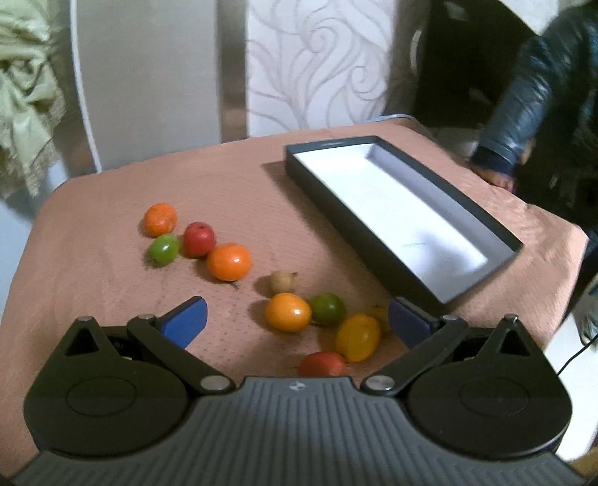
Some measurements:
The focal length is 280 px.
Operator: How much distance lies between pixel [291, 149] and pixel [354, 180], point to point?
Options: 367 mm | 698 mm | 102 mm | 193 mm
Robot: 102 mm
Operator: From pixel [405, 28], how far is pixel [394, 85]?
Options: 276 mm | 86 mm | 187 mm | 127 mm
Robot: 187 mm
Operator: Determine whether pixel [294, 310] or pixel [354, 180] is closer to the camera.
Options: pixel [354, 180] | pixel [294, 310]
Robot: pixel [294, 310]
